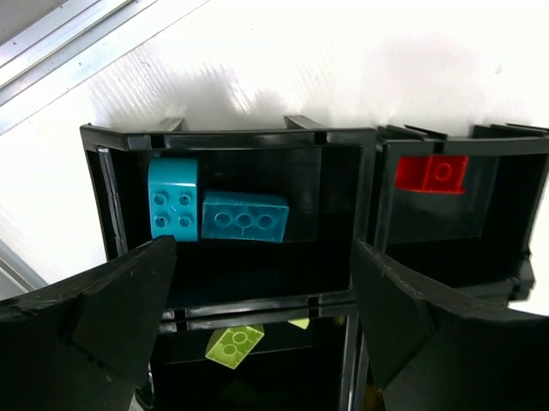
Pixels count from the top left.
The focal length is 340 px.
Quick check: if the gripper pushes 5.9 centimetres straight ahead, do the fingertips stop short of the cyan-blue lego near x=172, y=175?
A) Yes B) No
A)
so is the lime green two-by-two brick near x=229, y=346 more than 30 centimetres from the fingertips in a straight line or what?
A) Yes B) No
B)
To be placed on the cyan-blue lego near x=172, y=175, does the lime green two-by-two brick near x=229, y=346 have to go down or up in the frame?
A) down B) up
B)
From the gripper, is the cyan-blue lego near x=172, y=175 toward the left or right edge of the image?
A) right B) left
B)
